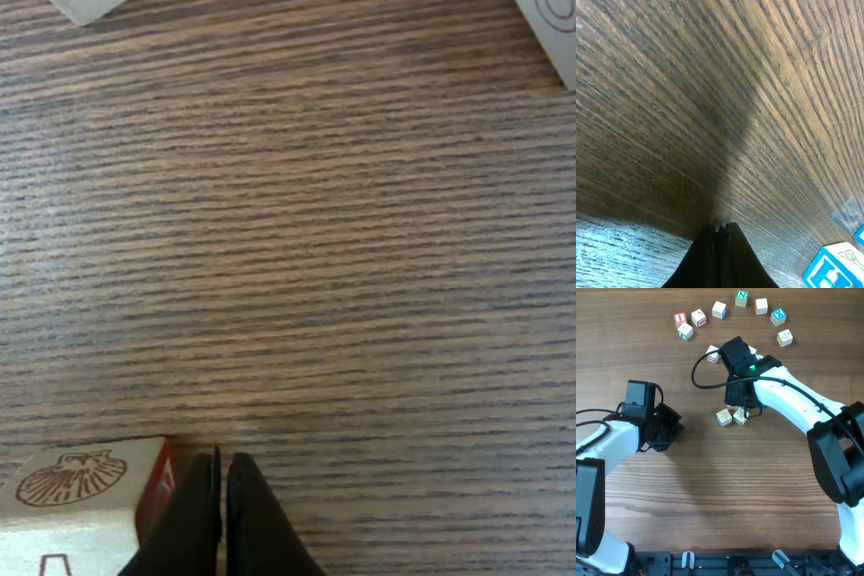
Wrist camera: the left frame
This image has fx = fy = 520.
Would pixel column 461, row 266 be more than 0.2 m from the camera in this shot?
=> nope
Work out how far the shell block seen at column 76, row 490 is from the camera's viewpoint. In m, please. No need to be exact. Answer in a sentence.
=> It's about 0.09 m away.
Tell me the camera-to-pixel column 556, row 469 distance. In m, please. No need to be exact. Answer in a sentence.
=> It's about 0.11 m away.
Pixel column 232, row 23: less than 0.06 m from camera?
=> nope
